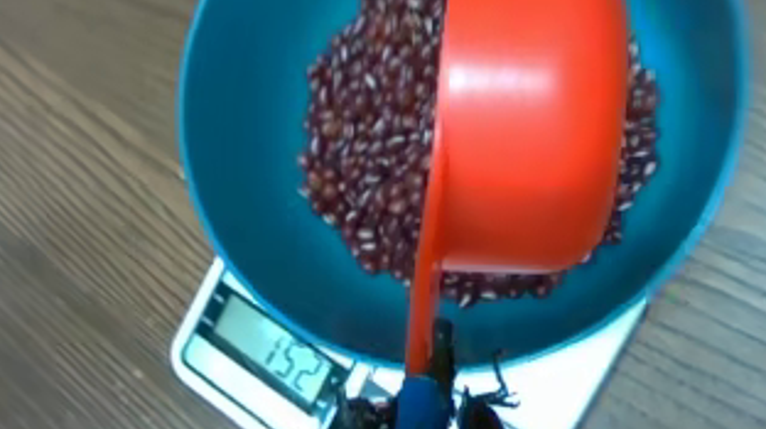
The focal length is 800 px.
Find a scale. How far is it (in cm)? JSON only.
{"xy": [249, 366], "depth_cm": 31.7}
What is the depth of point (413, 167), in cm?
26.9
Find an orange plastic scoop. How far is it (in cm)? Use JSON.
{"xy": [533, 55], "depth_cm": 12.0}
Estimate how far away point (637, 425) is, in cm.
29.1
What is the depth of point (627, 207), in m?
0.26
